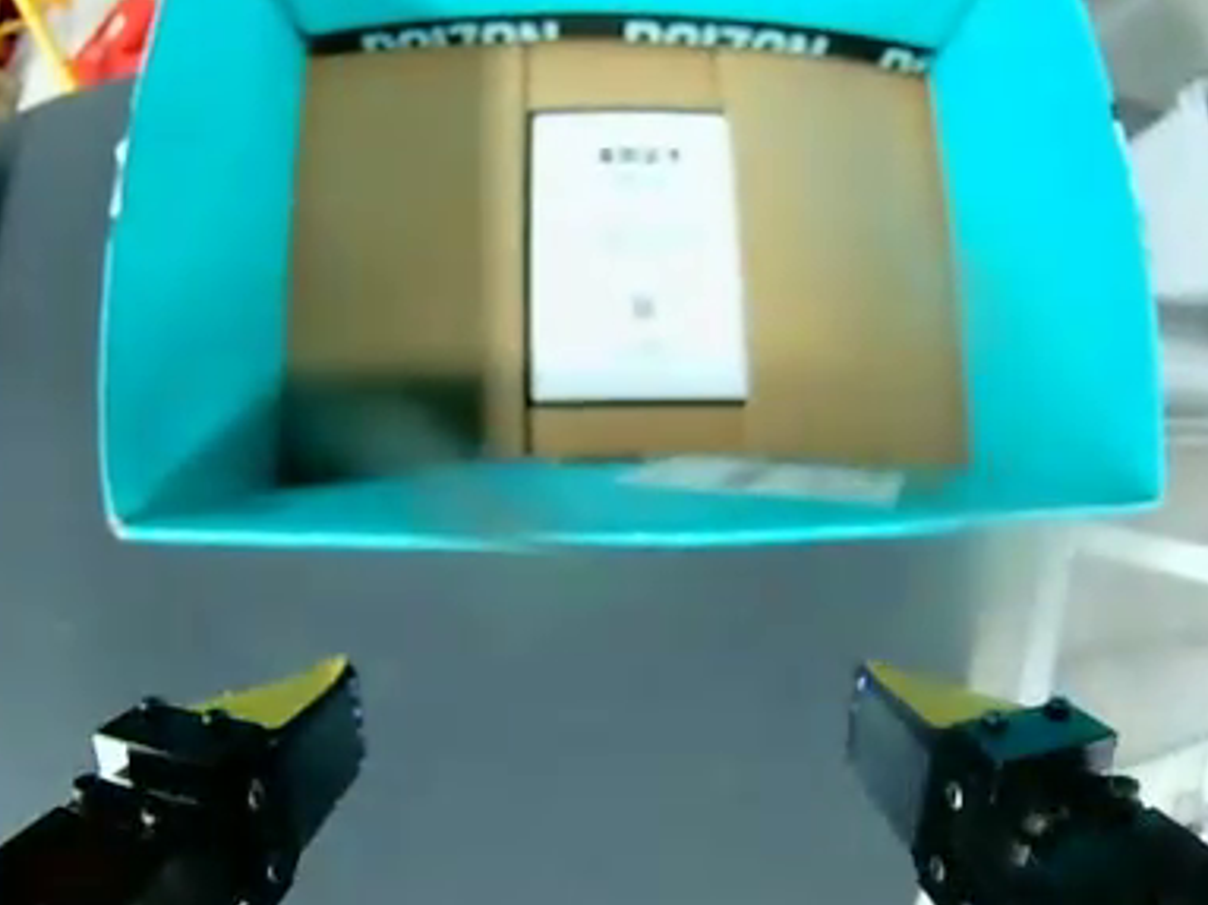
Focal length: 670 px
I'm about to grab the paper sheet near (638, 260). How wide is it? 11.3 cm
